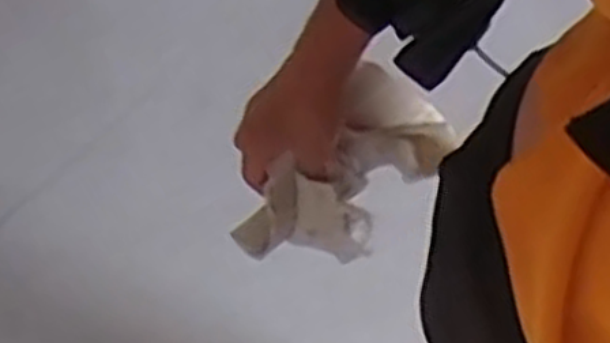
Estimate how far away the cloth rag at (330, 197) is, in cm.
70.9
